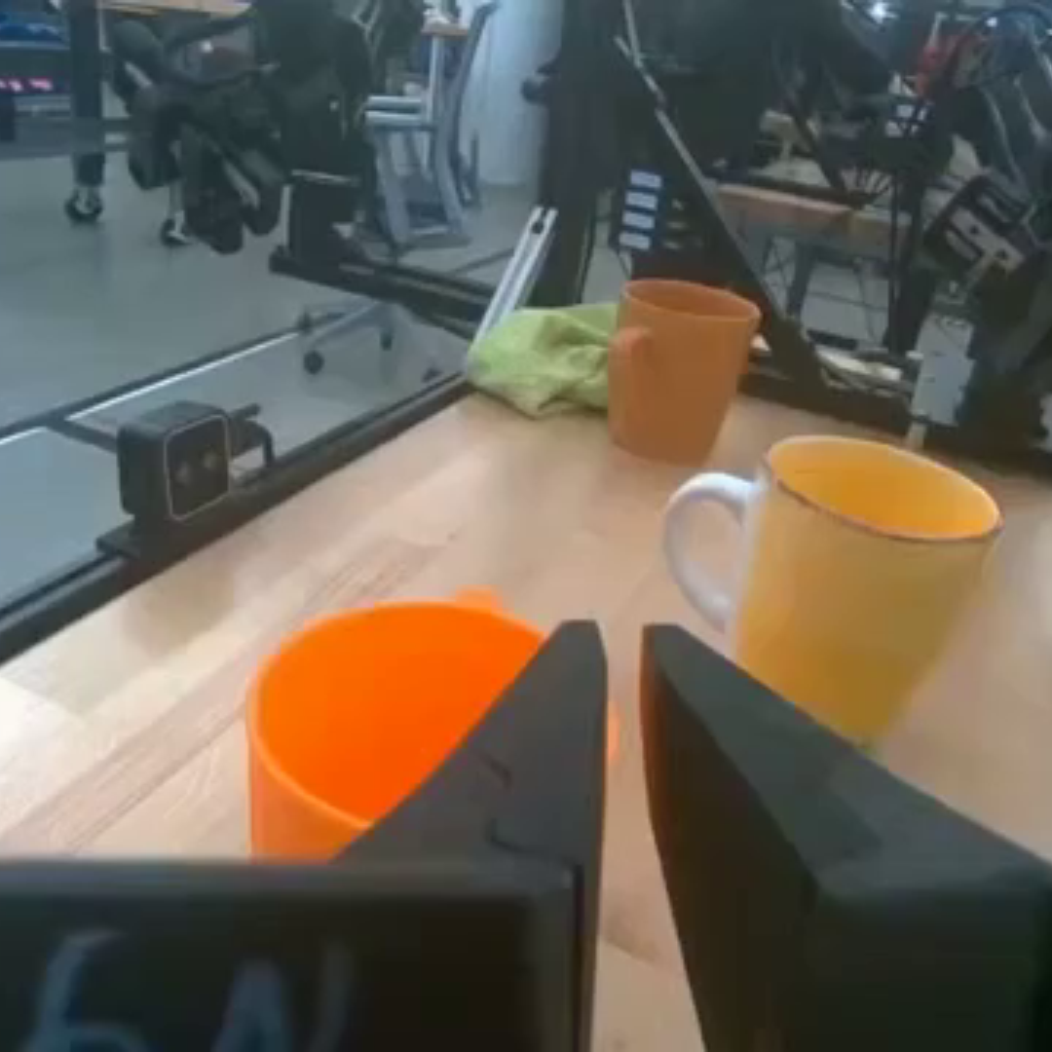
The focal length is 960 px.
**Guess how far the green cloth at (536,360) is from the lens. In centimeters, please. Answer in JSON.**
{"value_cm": 66.3}

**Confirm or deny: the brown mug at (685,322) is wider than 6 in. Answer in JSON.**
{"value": false}

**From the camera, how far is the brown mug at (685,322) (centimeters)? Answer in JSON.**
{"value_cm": 56.4}

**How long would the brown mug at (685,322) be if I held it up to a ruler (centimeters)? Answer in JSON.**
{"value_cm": 11.9}

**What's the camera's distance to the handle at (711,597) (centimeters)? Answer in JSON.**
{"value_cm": 39.2}

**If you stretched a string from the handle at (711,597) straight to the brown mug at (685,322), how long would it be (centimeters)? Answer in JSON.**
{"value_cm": 22.8}

